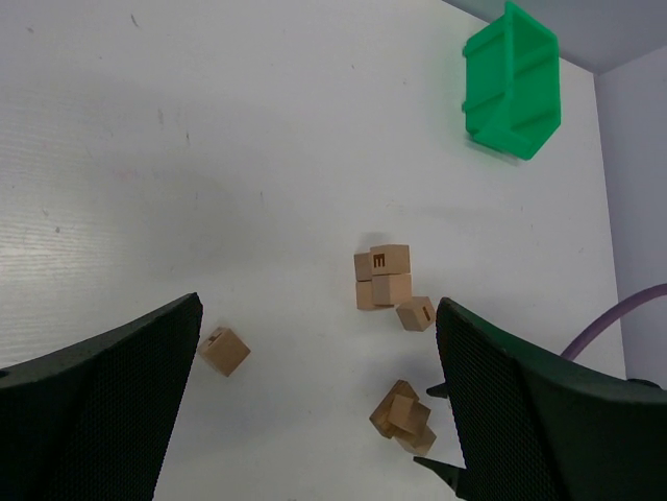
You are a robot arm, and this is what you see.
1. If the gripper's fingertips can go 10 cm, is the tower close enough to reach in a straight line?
No.
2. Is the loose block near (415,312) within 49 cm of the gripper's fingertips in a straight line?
Yes.
